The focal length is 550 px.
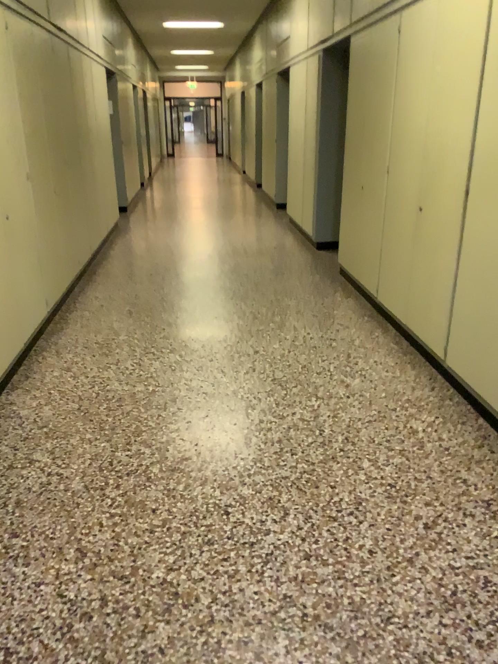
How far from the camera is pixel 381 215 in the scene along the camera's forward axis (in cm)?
421

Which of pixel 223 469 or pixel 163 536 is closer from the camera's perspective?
pixel 163 536

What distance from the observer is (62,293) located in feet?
15.3

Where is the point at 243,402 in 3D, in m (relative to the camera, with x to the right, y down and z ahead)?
(-0.02, 0.44, 3.08)

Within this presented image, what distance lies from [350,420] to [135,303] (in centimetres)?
245

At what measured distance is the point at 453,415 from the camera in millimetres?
2904

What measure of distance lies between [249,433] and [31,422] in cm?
116

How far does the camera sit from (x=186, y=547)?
2.05 meters

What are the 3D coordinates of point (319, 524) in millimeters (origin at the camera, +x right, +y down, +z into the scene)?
(279, 781, 2148)

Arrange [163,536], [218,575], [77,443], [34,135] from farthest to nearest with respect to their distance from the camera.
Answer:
[34,135]
[77,443]
[163,536]
[218,575]

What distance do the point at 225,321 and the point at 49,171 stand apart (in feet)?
5.99

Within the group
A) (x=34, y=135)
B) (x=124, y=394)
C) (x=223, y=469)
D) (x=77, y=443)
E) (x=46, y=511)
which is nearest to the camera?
(x=46, y=511)

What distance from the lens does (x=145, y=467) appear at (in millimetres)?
2527

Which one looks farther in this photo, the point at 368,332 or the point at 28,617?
the point at 368,332

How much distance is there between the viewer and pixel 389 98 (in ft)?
12.8

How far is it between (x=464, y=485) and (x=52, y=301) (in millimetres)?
3251

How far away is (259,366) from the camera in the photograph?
139 inches

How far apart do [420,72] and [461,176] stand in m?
0.88

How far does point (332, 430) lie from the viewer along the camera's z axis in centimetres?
279

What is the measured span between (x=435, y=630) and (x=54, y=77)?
4733mm

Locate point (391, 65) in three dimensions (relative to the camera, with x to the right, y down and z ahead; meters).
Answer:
(1.00, -1.81, 3.81)

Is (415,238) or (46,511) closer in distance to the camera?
(46,511)

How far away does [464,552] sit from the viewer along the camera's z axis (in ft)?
6.54
